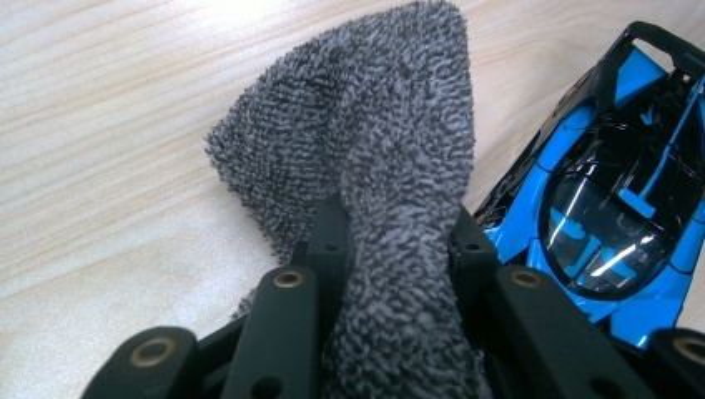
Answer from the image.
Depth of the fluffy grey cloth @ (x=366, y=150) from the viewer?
It's 85mm away.

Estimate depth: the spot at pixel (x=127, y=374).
Approximately 51mm.

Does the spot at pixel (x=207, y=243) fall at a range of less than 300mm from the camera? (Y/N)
Y

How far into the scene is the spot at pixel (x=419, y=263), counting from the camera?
Its depth is about 71mm.

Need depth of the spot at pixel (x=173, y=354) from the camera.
Close to 55mm.

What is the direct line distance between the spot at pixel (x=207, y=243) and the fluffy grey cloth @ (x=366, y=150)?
It's about 72mm.

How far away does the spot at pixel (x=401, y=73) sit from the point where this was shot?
It's 85mm away.

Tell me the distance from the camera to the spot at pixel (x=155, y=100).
Estimated at 142mm.

